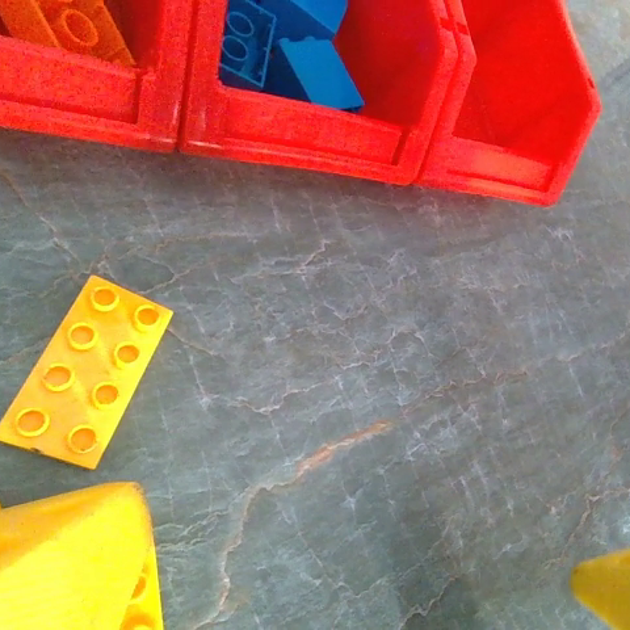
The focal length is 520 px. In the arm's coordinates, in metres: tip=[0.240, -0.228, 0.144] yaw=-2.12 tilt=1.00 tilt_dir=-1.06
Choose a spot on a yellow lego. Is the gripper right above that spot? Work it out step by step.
Yellow lego: at (66, 410)
Where the gripper would land: (191, 515)
Gap right in the picture ≈ -0.049 m
Gap up in the picture ≈ 0.034 m
Picture right, in the arm's axes = (cos(yaw), sin(yaw)) = (cos(-2.12), sin(-2.12)) = (-0.522, -0.853)
Picture up, in the arm's axes = (-sin(yaw), cos(yaw)) = (0.853, -0.522)
Move = gap right · picture right + gap up · picture up = -0.049 · (-0.522, -0.853) + 0.034 · (0.853, -0.522) = (0.055, 0.024) m
Goal = tip + move = (0.240, -0.228) + (0.055, 0.024) = (0.295, -0.204) m
Distance to move = √(0.055² + 0.024²) = 0.060 m
Lined up (within 0.02 m)? 0.060 ≥ 0.02, so no
